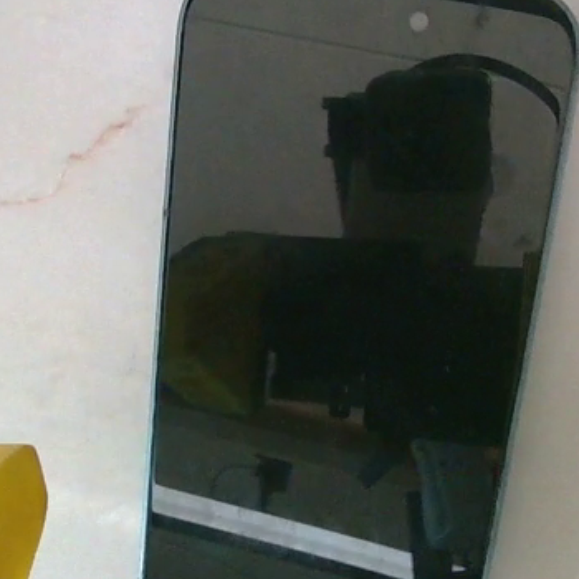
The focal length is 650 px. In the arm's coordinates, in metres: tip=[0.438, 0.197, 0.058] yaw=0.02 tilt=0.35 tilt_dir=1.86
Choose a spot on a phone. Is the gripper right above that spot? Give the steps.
Phone: at (371, 121)
Spot straight below the gripper: (336, 397)
Error right in the image: about 0.006 m
Error up in the image: about 0.053 m
Image right, in the arm's axes = (cos(yaw), sin(yaw)) = (cos(0.02), sin(0.02)) = (1.000, 0.020)
Image up, in the arm's axes = (-sin(yaw), cos(yaw)) = (-0.020, 1.000)
Move = error right * image right + error up * image up = 0.006 * (1.000, 0.020) + 0.053 * (-0.020, 1.000) = (0.005, 0.053) m
Goal = tip + move = (0.438, 0.197) + (0.005, 0.053) = (0.443, 0.250) m
Length of the move = sqrt(0.005^2 + 0.053^2) = 0.053 m
Lined up (within 0.02 m)? 0.053 >= 0.02, so no
